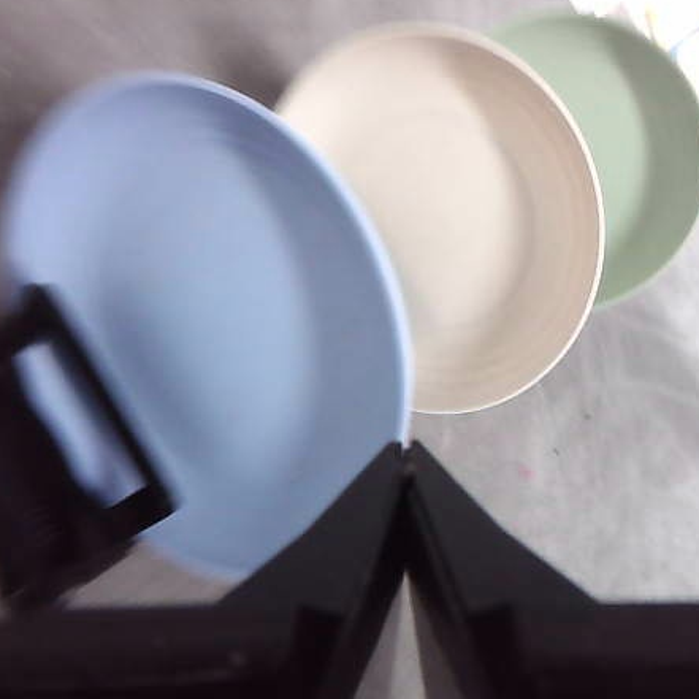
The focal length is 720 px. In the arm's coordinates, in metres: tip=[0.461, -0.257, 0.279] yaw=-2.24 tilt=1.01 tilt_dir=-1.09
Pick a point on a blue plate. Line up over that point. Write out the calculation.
Blue plate: at (202, 303)
Where the gripper would land: (81, 644)
Offset right in the picture ≈ 0.001 m
Offset up in the picture ≈ 0.120 m
Picture right, in the arm's axes = (cos(yaw), sin(yaw)) = (cos(-2.24), sin(-2.24)) = (-0.620, -0.784)
Picture up, in the arm's axes = (-sin(yaw), cos(yaw)) = (0.784, -0.620)
Move = offset right × picture right + offset up × picture up = 0.001 × (-0.620, -0.784) + 0.120 × (0.784, -0.620) = (0.093, -0.075) m
Goal = tip + move = (0.461, -0.257) + (0.093, -0.075) = (0.554, -0.332) m
Distance to move = √(0.093² + (-0.075)²) = 0.119 m
Lined up before the move (within 0.02 m)? 0.119 ≥ 0.02, so no
